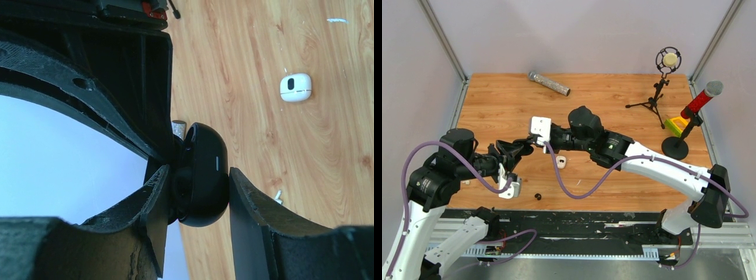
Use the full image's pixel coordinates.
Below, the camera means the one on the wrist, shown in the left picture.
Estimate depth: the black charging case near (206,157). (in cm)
14.5
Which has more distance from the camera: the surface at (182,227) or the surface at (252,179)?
surface at (182,227)
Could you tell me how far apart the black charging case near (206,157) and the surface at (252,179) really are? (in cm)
41.1
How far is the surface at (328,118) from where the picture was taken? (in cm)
38.1
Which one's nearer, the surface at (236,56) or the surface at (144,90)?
surface at (144,90)
